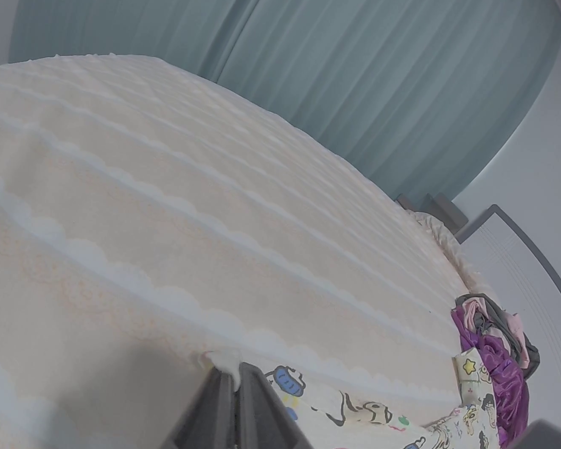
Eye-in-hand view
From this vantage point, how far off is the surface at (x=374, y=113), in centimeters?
112.2 centimeters
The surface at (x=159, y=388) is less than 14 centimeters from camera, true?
yes
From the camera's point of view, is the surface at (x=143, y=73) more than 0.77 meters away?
no
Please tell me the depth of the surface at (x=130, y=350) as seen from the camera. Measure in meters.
0.070 meters
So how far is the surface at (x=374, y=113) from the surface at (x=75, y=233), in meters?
1.348 meters
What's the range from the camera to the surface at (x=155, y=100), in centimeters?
30.8 centimeters
